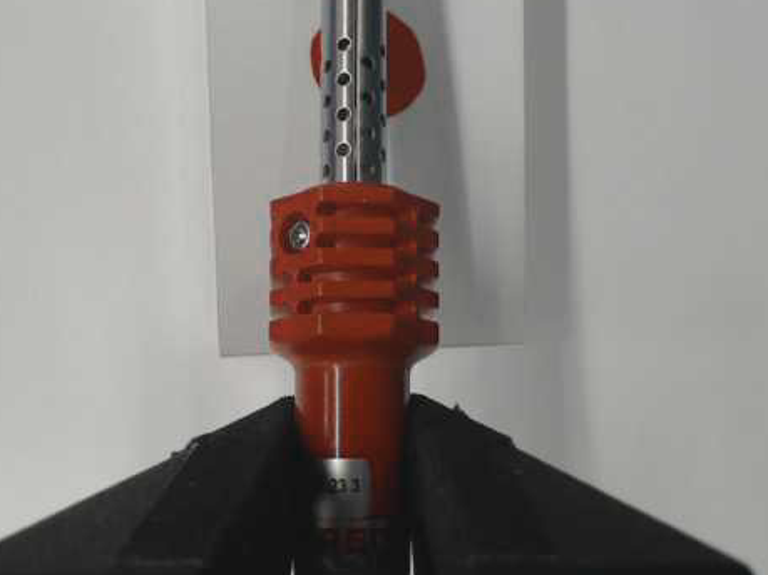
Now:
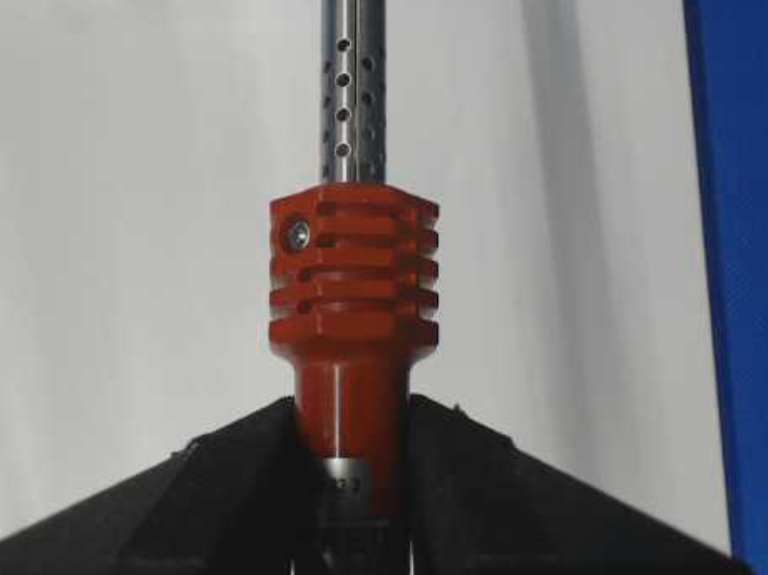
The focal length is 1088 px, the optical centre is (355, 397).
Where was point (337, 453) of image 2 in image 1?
moved
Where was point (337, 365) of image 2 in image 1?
moved
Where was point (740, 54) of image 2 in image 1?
out of view
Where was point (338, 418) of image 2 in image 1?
moved
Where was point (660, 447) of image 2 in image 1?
out of view
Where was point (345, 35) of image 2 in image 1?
moved
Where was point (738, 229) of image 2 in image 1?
out of view
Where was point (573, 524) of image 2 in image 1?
on the gripper
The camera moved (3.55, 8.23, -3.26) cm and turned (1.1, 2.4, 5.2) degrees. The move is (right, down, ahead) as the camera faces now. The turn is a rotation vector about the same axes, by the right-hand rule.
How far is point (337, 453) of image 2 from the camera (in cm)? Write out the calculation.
Match in image 1: it moved, so can't triangulate
Depth by eye ~ 14.4 cm
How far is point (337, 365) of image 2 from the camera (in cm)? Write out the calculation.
Match in image 1: it moved, so can't triangulate
Depth by eye ~ 14.5 cm
